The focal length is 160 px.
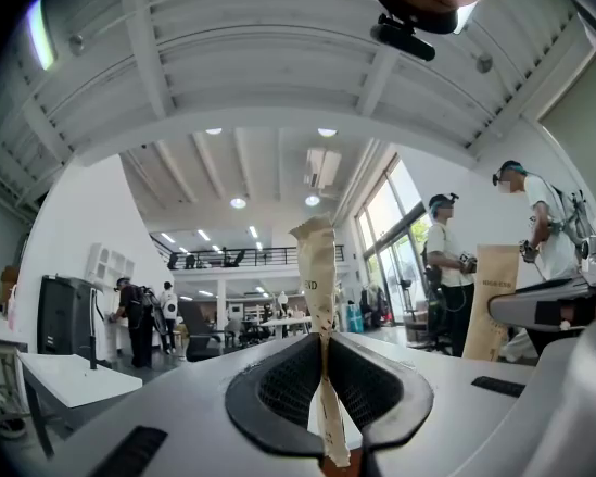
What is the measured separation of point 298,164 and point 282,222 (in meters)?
2.355

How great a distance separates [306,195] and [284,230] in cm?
172.5

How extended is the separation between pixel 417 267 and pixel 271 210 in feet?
18.637

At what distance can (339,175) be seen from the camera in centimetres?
573.5

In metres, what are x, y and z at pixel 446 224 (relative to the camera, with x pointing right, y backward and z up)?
(1.288, -1.102, 0.152)

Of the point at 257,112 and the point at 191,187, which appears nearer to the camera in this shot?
the point at 257,112

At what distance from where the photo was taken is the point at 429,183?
2.409m

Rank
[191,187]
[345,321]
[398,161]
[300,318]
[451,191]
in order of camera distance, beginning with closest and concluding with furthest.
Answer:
[300,318]
[451,191]
[398,161]
[345,321]
[191,187]

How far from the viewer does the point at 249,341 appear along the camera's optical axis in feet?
11.916

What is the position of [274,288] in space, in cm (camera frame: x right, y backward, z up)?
(-104.5, -680.2, -211.5)

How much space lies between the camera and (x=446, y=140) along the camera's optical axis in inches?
54.43

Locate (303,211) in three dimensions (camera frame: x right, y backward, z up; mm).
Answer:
(223, -7050, 1172)

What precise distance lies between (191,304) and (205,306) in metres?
5.416

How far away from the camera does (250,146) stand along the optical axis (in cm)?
493.7

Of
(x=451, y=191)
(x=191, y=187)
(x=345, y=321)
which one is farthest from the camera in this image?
(x=191, y=187)

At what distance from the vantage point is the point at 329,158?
4.606 meters

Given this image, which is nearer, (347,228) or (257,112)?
(257,112)

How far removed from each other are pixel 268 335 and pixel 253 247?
4.185 meters

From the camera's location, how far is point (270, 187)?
652.7 centimetres

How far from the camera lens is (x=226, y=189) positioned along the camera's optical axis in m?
6.544

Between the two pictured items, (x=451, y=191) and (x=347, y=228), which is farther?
(x=347, y=228)

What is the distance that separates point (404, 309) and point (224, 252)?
6679 millimetres

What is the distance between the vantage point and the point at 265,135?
4642 millimetres
